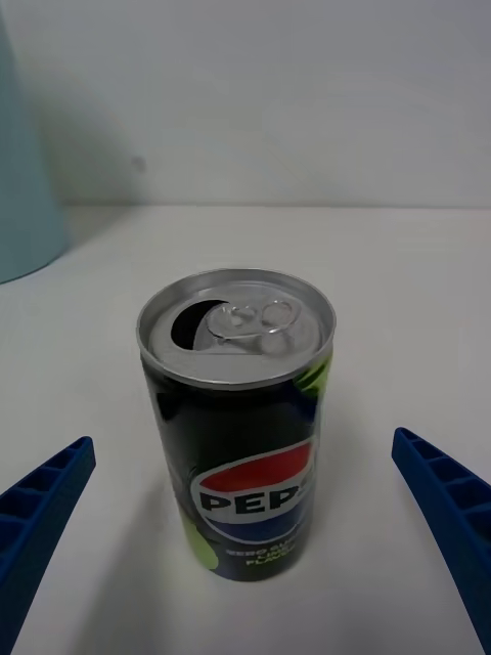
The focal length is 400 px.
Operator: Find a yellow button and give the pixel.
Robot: No yellow button in view, so I can't say.
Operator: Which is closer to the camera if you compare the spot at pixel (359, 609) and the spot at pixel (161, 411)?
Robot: The closer one is the spot at pixel (161, 411).
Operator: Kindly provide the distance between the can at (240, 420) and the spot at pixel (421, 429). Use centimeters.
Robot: About 14.4 centimetres apart.
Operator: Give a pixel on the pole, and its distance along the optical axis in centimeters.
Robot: This photo doesn't show any pole.
